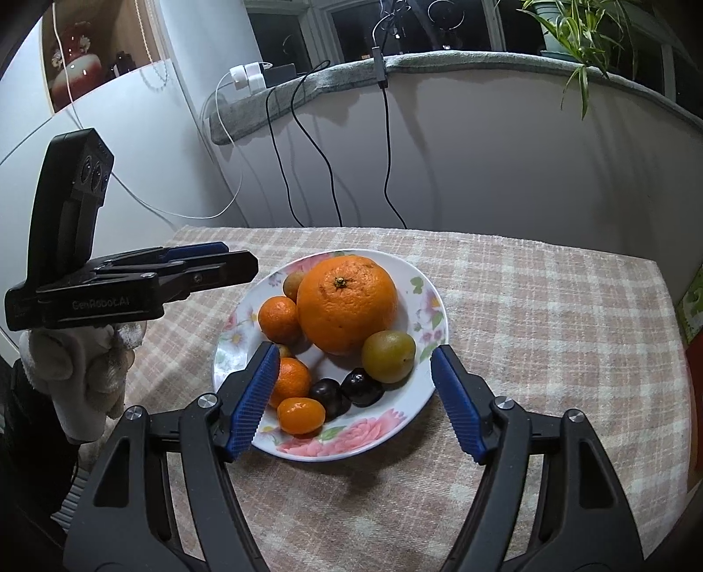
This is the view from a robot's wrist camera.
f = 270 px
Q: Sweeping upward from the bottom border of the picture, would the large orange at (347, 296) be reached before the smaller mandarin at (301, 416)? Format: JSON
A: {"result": "no"}
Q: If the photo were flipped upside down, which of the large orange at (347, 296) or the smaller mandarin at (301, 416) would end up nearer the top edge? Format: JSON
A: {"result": "the smaller mandarin"}
